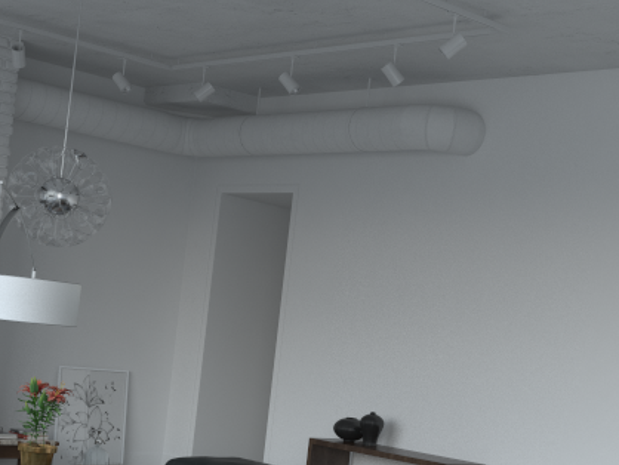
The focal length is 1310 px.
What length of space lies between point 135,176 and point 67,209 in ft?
13.0

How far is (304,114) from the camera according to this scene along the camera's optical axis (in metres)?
9.88

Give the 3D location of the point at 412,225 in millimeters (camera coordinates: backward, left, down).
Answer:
(-9409, -737, -48)

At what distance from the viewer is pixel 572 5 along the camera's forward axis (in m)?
6.91

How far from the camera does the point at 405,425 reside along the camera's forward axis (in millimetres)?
9188

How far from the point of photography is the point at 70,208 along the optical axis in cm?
720

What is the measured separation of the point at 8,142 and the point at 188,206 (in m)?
2.08

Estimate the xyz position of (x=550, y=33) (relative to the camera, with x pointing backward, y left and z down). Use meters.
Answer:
(-7.56, -1.39, -1.15)

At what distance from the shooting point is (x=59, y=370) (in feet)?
35.1

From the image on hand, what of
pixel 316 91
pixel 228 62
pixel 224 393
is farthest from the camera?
pixel 224 393

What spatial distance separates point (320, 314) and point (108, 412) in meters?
2.12

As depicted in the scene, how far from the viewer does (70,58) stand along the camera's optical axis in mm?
10345

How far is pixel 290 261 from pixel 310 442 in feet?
5.49

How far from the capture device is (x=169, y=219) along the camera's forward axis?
11378 mm

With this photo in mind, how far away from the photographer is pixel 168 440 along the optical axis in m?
11.3

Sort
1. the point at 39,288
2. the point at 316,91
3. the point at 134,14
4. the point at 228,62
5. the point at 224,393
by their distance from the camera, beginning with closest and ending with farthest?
the point at 39,288 → the point at 134,14 → the point at 228,62 → the point at 316,91 → the point at 224,393

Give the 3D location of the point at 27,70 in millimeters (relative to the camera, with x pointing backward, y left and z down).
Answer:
(-10543, 2140, -1230)

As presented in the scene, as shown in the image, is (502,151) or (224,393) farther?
(224,393)

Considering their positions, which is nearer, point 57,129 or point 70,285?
point 70,285

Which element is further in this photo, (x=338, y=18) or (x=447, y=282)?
(x=447, y=282)

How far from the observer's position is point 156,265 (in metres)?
11.3

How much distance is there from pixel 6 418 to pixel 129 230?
1.82 m

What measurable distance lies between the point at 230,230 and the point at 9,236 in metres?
1.82
